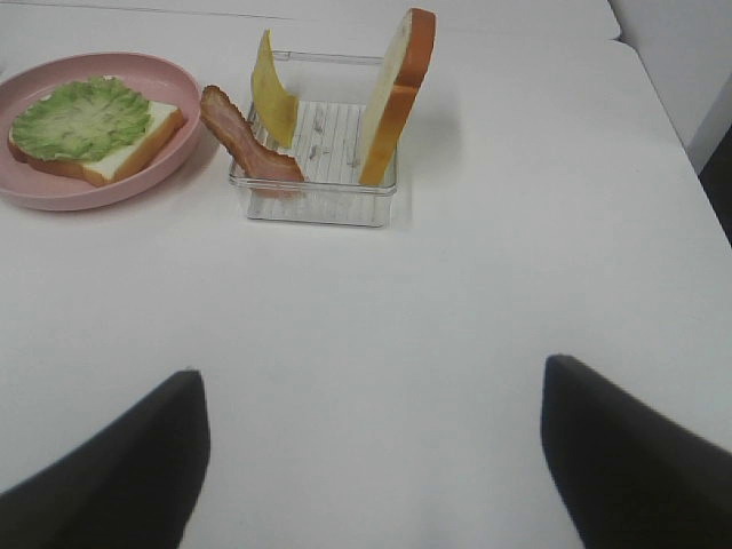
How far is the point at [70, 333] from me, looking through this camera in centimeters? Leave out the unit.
40.3
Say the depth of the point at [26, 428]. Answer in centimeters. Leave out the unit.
35.8
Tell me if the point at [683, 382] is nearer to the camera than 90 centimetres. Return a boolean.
true
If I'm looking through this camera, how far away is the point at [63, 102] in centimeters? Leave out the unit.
52.9
